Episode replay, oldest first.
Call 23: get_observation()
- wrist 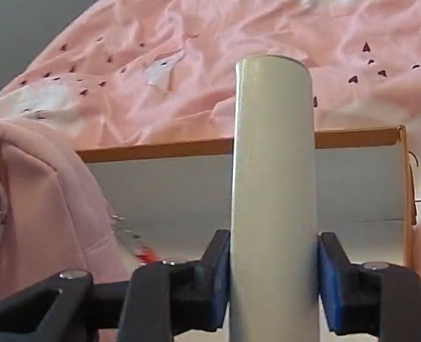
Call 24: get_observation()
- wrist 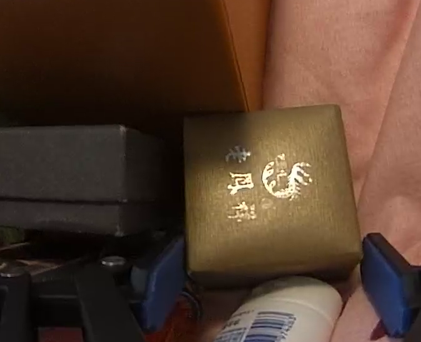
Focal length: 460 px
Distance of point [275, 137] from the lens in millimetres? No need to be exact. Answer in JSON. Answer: {"estimate_mm": 161}
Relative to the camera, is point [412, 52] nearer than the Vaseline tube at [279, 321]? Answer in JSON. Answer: {"estimate": false}
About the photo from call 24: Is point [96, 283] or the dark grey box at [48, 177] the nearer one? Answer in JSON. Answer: {"estimate": "point [96, 283]"}
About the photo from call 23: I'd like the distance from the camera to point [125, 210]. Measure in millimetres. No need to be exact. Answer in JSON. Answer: {"estimate_mm": 465}
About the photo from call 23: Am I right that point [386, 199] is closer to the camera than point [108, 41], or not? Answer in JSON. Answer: {"estimate": true}
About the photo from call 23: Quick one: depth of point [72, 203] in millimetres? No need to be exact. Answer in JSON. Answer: {"estimate_mm": 200}
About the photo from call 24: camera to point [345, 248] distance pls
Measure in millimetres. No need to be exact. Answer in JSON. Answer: {"estimate_mm": 145}
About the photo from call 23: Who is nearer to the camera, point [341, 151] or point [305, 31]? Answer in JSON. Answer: {"estimate": "point [341, 151]"}
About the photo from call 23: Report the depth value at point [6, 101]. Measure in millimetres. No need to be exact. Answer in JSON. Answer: {"estimate_mm": 679}
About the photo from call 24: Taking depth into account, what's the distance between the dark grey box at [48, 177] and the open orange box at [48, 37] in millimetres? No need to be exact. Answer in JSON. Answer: {"estimate_mm": 44}
